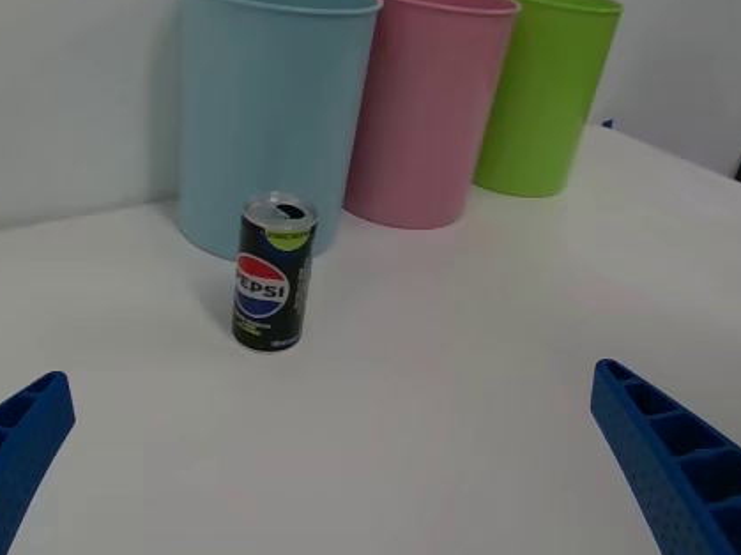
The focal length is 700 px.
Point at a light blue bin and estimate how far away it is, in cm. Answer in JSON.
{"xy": [269, 108], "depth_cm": 53.7}
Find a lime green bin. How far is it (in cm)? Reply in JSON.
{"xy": [543, 83], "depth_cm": 73.6}
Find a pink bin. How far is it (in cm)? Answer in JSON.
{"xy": [434, 98], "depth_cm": 63.6}
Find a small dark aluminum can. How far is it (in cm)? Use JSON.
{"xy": [273, 273], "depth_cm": 46.5}
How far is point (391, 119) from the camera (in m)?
0.651
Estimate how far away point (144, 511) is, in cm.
36.1
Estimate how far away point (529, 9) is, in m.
0.714
